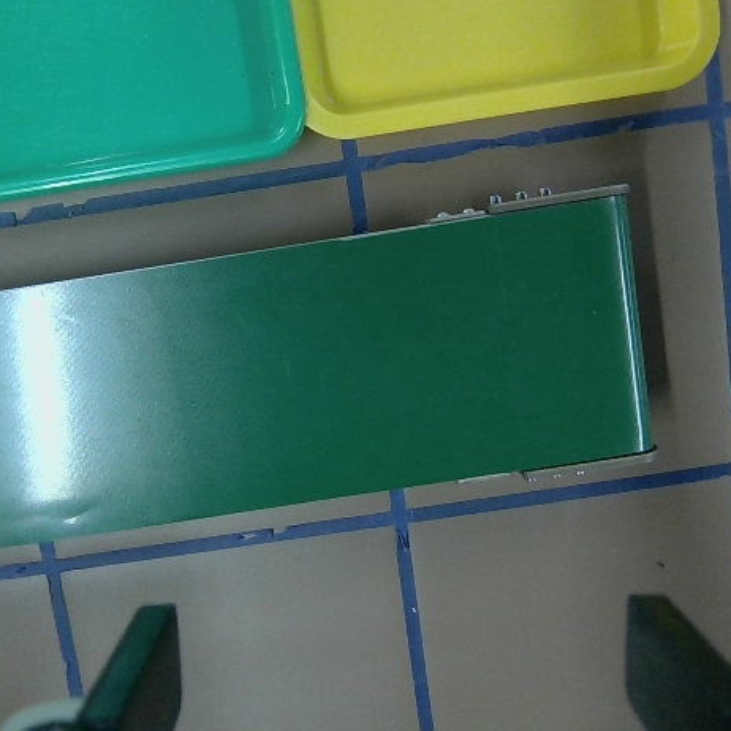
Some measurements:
| lateral and vertical TCP move to the teal-green tray at pixel (35, 81) (cm) | left 20.9 / up 19.4 |
| TCP advance needed to reach the teal-green tray at pixel (35, 81) (cm) | 33.0 |
